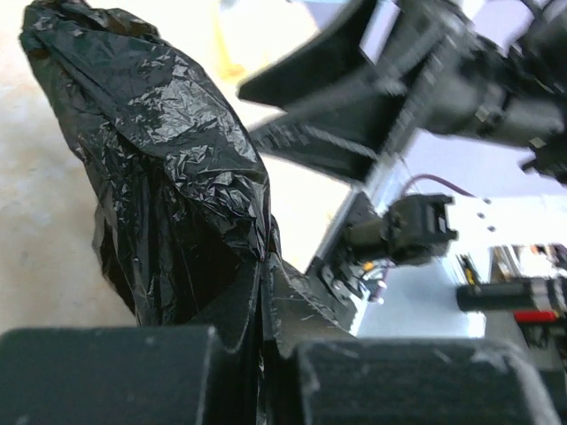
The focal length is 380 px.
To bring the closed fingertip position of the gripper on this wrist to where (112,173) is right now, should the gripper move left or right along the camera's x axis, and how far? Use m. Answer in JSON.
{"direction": "left", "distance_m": 0.056}

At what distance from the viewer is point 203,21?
0.439 m

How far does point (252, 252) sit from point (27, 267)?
0.217 m

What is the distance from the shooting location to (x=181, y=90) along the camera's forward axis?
5.58 inches

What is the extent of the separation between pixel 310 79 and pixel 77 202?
206 mm

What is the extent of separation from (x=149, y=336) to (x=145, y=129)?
11.7 cm

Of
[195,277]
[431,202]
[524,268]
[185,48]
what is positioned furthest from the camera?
[524,268]

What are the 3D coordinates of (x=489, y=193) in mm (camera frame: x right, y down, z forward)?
(404, -37, 772)

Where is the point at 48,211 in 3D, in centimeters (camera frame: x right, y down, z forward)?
(-18.0, -0.1, 28.1)

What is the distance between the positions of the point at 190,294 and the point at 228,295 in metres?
0.048

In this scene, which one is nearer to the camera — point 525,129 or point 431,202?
point 525,129

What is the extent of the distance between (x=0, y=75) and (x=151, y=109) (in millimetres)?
222

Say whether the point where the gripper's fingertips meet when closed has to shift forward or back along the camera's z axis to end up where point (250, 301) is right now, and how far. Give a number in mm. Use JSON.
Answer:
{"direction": "back", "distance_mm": 54}

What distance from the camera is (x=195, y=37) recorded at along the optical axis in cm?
42.4

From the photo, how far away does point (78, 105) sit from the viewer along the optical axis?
5.57 inches

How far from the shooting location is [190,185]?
132 millimetres

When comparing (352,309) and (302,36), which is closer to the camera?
(352,309)

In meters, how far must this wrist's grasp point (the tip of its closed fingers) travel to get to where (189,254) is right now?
0.028

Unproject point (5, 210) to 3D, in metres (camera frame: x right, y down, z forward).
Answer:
(-0.198, -0.002, 0.259)

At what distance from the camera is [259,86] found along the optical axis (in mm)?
271

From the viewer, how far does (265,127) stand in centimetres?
21.9

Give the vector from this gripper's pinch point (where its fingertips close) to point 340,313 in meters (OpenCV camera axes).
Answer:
(0.087, 0.121, 0.385)

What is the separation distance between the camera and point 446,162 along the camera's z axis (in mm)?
786

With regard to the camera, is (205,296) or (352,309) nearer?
(205,296)

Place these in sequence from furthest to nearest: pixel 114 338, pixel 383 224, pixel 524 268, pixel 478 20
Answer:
pixel 524 268, pixel 478 20, pixel 383 224, pixel 114 338

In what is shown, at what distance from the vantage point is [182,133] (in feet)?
0.450

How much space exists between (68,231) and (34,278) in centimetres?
4.3
